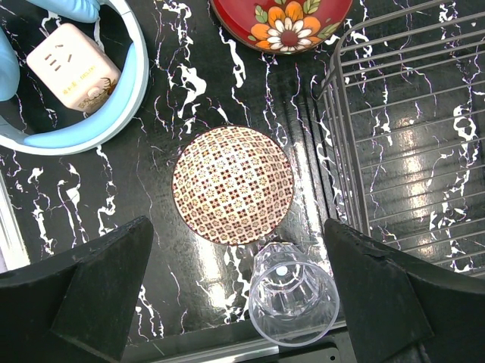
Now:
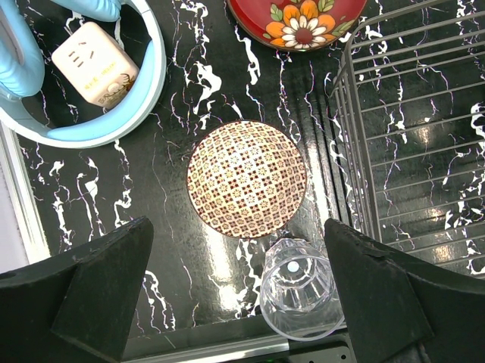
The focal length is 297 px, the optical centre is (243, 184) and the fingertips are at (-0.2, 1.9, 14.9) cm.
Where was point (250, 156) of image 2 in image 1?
[237, 161]
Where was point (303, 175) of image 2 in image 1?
[290, 180]
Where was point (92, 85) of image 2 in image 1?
[71, 90]
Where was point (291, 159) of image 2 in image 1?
[278, 163]
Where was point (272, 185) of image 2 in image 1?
[259, 189]
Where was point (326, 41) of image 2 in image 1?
[312, 44]
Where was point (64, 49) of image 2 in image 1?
[39, 51]
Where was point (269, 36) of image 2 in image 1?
[254, 38]
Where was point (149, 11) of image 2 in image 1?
[130, 12]
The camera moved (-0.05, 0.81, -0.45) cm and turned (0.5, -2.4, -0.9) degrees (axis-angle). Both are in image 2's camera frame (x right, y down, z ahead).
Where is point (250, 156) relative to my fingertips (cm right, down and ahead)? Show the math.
Match in image 1: (237, 161)
Lens distortion: small, but the shift is too small to rely on once the turn is undone
Depth by eye ≈ 26.2 cm
Right of the camera = (x − centre x) × depth ÷ focal length = (250 − 243) × 26.2 ÷ 297 = 0.6 cm
Down from the camera = (y − centre y) × depth ÷ focal length = (156 − 184) × 26.2 ÷ 297 = -2.5 cm
Offset = (right, down, depth) − fingertips = (0.6, -2.5, 26.2) − (-0.2, 1.9, 14.9) = (0.8, -4.4, 11.3) cm
Would closing now pinch that exact spot? no
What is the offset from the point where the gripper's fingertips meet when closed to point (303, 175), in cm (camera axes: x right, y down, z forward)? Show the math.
Match in image 1: (290, 180)
Lens distortion: small
Without the rotation = (290, 180) rotated by (-0.5, 2.4, 0.9) degrees = (303, 183)
Parallax in y = 183 − 175 = 8 px, too small to triangulate
Depth by eye ≈ 28.3 cm
Right of the camera = (x − centre x) × depth ÷ focal length = (303 − 243) × 28.3 ÷ 297 = 5.7 cm
Down from the camera = (y − centre y) × depth ÷ focal length = (175 − 184) × 28.3 ÷ 297 = -0.9 cm
Offset = (right, down, depth) − fingertips = (5.7, -0.9, 28.3) − (-0.2, 1.9, 14.9) = (5.9, -2.8, 13.4) cm
Would closing now pinch that exact spot? no
